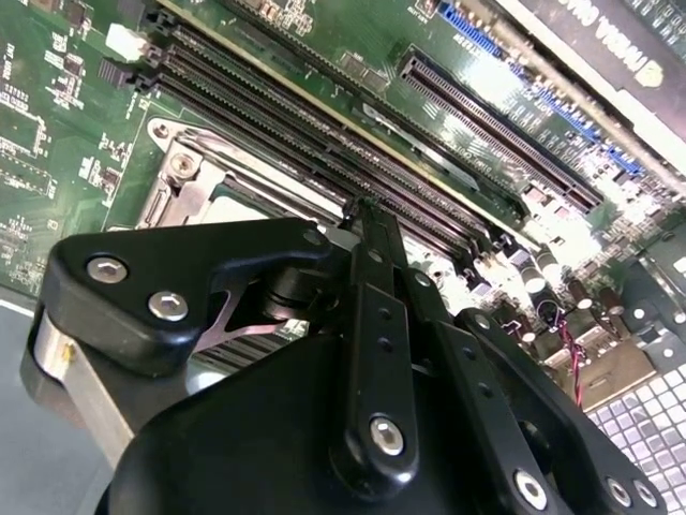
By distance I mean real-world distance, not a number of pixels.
* **distance point <253, 189> to point <222, 276>:** 3 in
* **distance camera to point <565, 196>:** 6 in
* **point <601, 82> depth estimate:** 3 in
* **point <601, 82> to point <631, 497> dist:** 3 in
